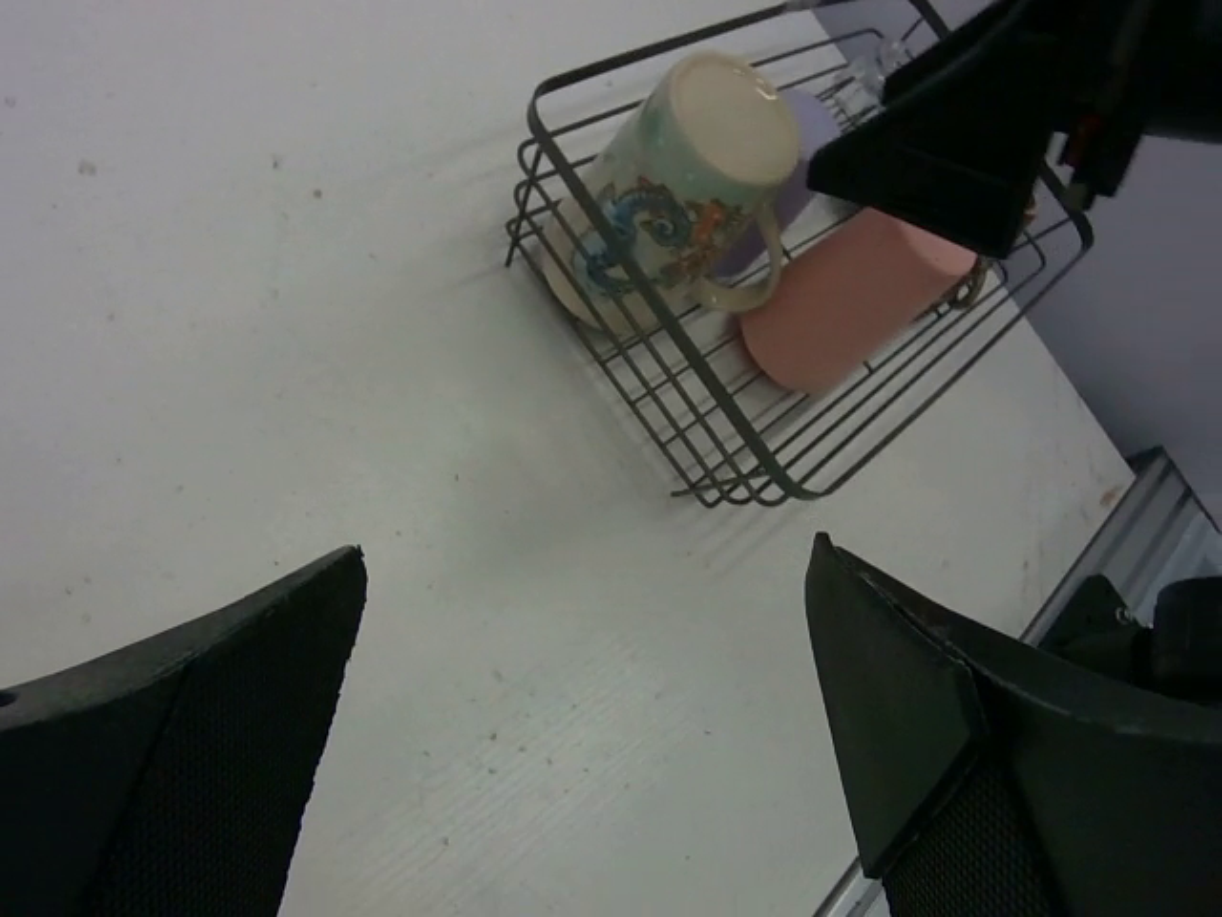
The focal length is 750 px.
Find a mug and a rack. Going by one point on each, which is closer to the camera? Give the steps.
Mug: at (860, 287), depth ~ 42.0 cm
Rack: at (774, 463), depth ~ 36.0 cm
Compare the depths: 36.0 < 42.0
Closer: rack
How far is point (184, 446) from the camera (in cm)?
34.6
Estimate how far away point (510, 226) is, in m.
0.447
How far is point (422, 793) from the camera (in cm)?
34.3
